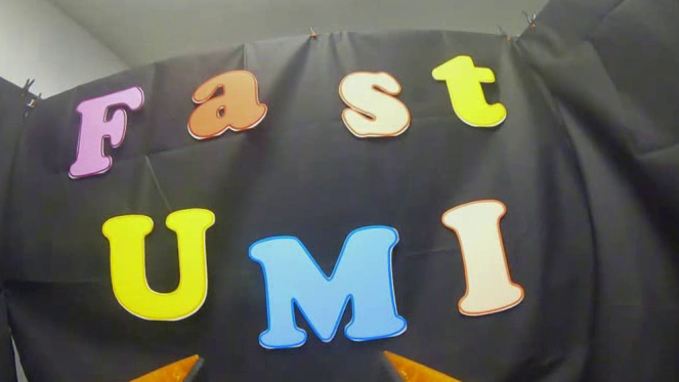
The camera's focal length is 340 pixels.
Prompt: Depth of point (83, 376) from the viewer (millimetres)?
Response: 613 millimetres

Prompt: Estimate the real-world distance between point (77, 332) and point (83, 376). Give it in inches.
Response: 6.4 inches

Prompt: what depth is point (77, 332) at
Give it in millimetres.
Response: 658 millimetres

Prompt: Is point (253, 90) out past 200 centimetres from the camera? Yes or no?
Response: no

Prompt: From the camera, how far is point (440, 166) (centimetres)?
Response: 83.6 centimetres

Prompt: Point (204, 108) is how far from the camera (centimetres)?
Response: 89.1 centimetres

